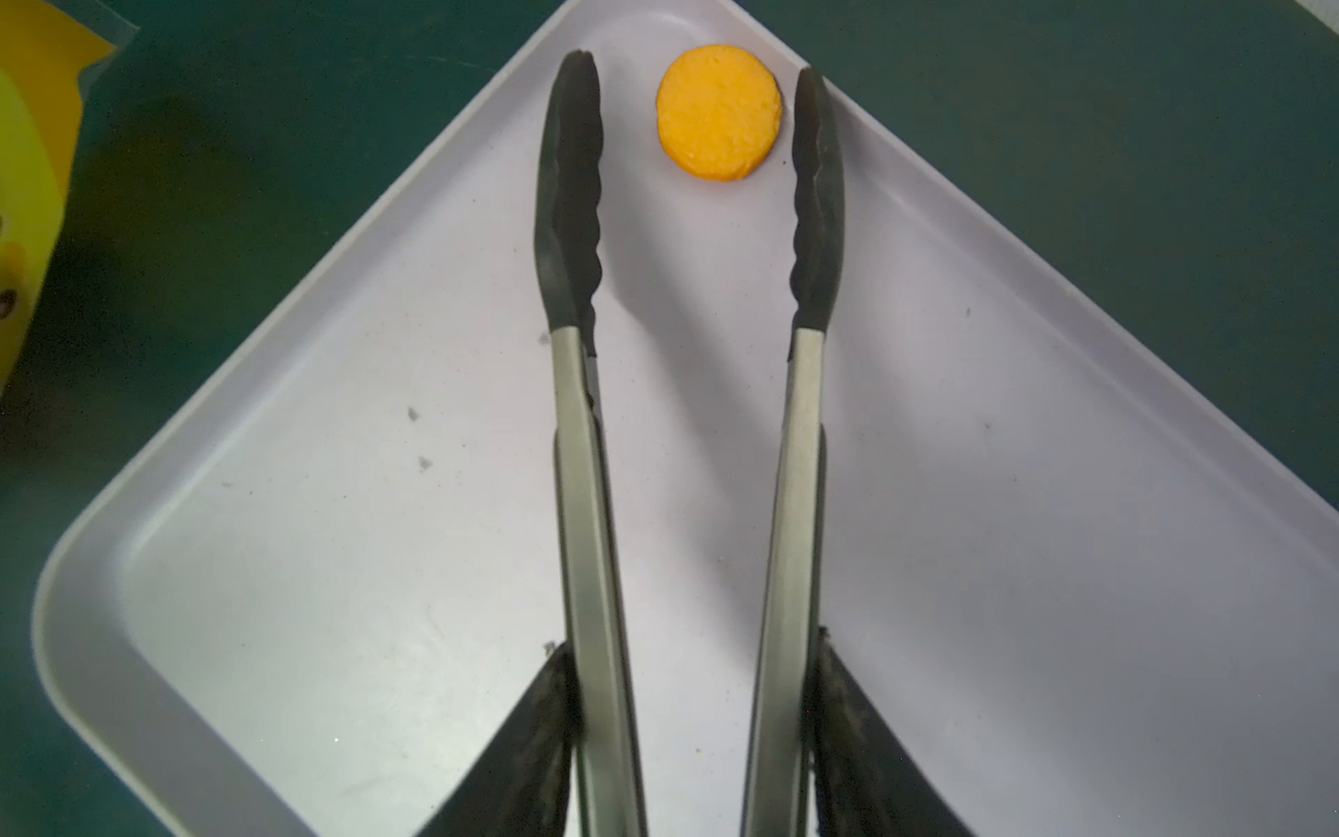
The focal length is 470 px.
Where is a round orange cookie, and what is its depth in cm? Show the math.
Position in the image: (718, 100)
Edges: (719, 45), (719, 180)
Apparent size = 180 − 45 = 135 px
Physical size ≈ 4.3 cm
Distance = focal length × physical size / apparent size = 470 × 4.3 / 135 = 15.0 cm
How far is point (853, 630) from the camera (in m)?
0.146
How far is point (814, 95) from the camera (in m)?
0.136
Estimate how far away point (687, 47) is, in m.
0.166
